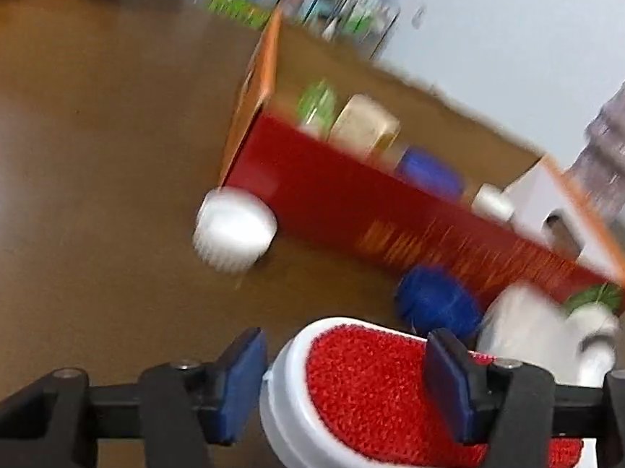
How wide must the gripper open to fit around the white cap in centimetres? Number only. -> 4.1
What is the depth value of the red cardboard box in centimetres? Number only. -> 31.7
